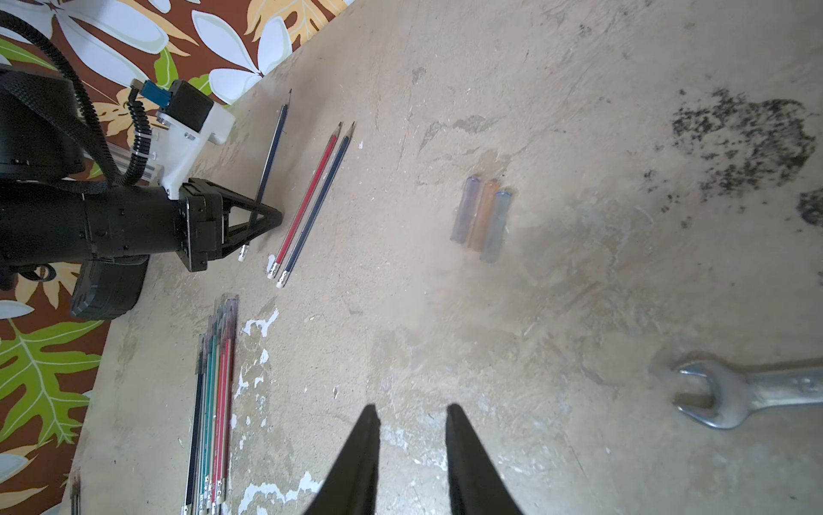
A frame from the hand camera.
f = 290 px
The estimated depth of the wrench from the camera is 12.3 cm.
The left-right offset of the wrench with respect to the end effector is 14.3 cm right.
